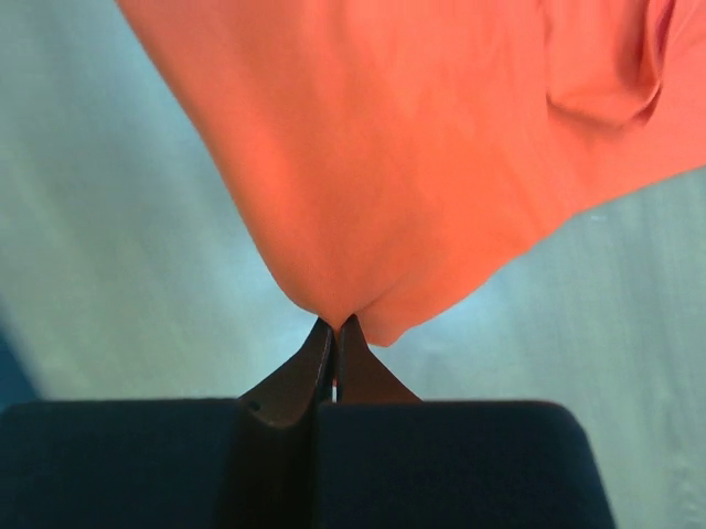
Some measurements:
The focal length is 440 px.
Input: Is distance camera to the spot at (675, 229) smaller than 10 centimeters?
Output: No.
